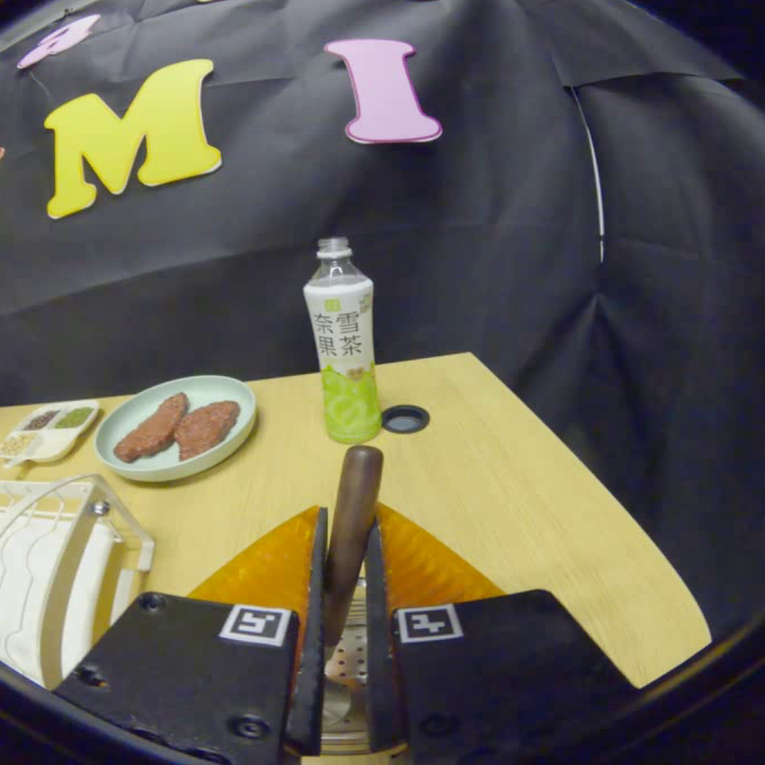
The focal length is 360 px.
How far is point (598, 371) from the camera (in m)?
0.675
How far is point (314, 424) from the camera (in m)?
0.403
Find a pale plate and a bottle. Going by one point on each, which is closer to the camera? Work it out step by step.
Pale plate: at (210, 389), depth ≈ 46.9 cm
Bottle: at (340, 287), depth ≈ 28.4 cm
Compare the depths: 28.4 < 46.9
Closer to the camera: bottle
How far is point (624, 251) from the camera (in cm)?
51.8
